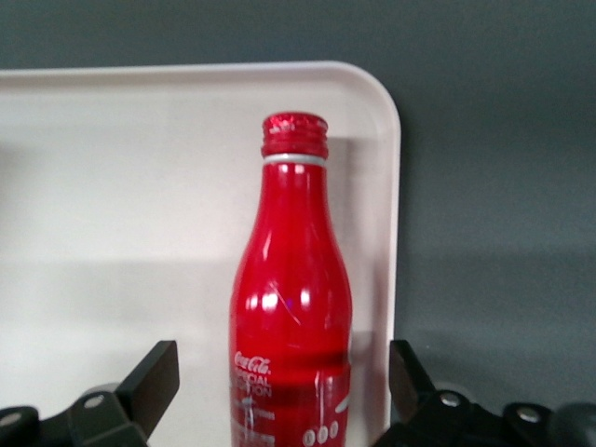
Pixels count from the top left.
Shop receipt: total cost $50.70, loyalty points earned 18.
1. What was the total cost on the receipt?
$50.70
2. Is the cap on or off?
It's on.
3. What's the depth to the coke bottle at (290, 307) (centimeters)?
14.6
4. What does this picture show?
A red Coca-Cola bottle on a pale tray, with the black fingers of a gripper reaching in on either side.
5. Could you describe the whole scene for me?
A shiny red Coca-Cola bottle with a red cap is on a whitish tray with rounded corners and a raised rim. The tray rests on a plain dark grey-green surface. Two black gripper fingers come in from the bottom of the view, one on each side of the bottle.
